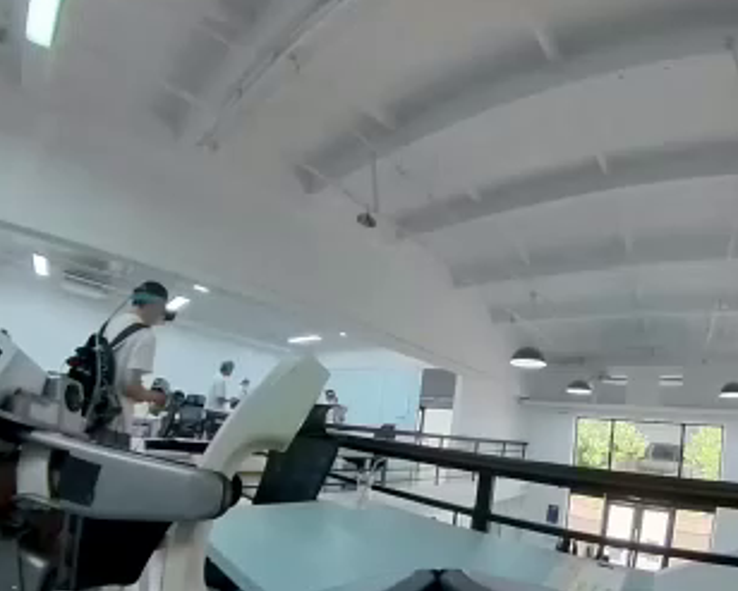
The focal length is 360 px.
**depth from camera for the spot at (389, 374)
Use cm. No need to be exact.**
Approximately 624 centimeters.

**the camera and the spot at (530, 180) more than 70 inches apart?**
yep

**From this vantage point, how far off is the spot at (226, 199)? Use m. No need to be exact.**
Estimated at 4.09 meters.

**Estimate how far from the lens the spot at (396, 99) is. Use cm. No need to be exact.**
About 327 centimeters from the camera.

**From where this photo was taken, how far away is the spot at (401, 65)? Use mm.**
Its depth is about 2930 millimeters.

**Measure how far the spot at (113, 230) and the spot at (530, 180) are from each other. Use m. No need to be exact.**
Around 4.38 meters.

